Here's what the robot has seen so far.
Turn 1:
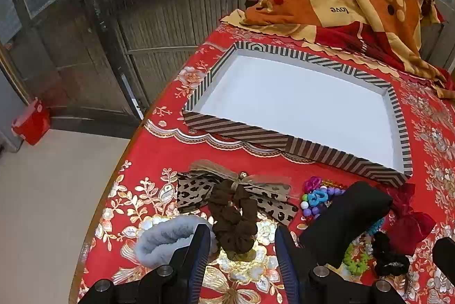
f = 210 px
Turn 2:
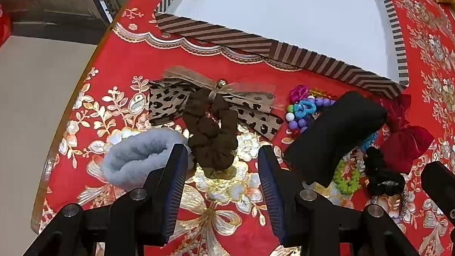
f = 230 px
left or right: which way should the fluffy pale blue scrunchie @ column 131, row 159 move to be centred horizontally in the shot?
Right
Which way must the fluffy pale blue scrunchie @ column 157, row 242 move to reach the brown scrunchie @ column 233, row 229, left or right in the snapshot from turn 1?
Right
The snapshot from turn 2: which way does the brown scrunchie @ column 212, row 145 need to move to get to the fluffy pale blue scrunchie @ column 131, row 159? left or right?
Left
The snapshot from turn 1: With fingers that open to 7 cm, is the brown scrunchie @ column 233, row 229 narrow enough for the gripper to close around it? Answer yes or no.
Yes
